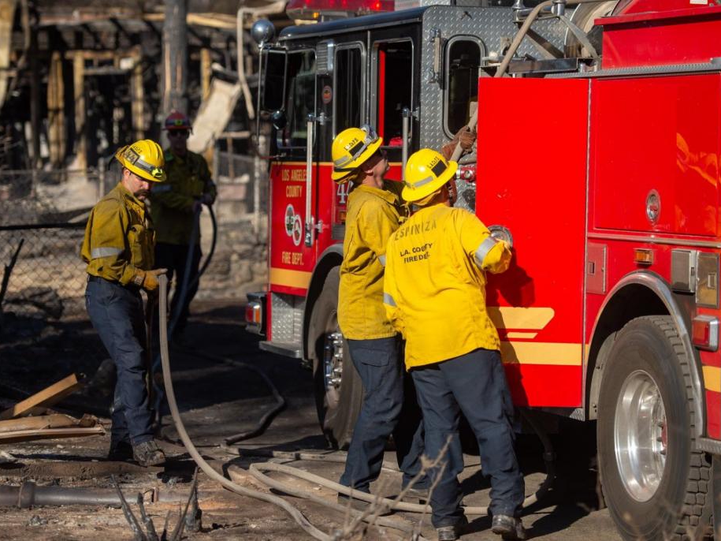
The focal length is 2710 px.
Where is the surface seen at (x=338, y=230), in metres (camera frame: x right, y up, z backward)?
(-0.14, 0.25, -17.39)

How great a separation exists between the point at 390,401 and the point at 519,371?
2.60ft

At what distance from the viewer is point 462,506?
1293 centimetres

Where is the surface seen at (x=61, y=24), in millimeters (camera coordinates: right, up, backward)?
(-5674, 4652, -51392)

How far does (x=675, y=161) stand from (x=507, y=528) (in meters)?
1.87

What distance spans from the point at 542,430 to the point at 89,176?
34.6 m

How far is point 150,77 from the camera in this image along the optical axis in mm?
55560

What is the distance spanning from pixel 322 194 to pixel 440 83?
239cm

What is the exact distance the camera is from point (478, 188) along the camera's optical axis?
13122 mm

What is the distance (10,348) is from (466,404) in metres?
12.7

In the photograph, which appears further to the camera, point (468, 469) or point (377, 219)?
point (468, 469)

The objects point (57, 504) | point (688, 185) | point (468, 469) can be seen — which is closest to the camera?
point (688, 185)

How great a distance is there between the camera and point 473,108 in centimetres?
1591

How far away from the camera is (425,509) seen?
1190 centimetres

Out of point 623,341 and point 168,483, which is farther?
point 168,483

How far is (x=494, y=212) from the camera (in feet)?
42.7

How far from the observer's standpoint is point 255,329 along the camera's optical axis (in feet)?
67.1

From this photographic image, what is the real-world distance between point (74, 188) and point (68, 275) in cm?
1174

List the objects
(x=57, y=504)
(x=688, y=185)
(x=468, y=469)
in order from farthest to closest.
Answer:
(x=468, y=469), (x=57, y=504), (x=688, y=185)

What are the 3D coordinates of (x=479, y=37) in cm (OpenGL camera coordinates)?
(71, 139, -1619)

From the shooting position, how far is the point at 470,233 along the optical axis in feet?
39.9

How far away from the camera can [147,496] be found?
46.2 feet
